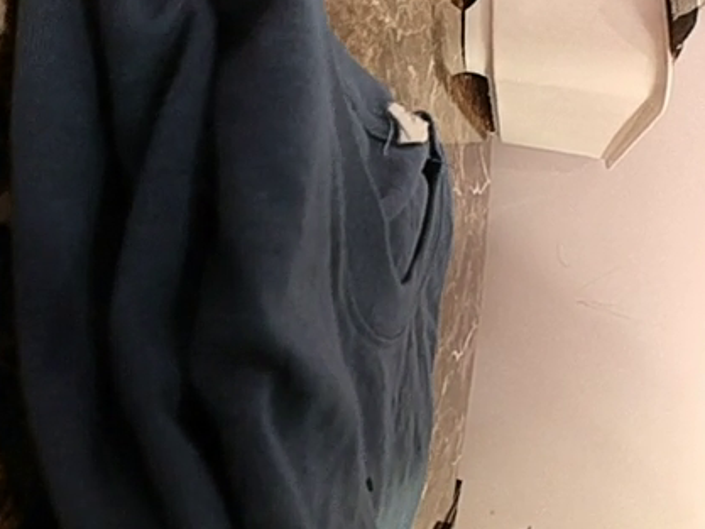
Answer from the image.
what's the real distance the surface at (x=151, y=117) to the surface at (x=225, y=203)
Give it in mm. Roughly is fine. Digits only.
18

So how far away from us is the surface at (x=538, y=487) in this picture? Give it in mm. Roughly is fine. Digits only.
753

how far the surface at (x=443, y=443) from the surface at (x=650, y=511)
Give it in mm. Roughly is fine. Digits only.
406

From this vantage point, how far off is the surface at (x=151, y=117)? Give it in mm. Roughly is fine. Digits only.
83

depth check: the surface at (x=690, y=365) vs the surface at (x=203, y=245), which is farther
surface at (x=690, y=365)

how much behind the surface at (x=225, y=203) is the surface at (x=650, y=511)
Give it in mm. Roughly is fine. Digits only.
615

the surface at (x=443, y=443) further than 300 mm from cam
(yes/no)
Yes

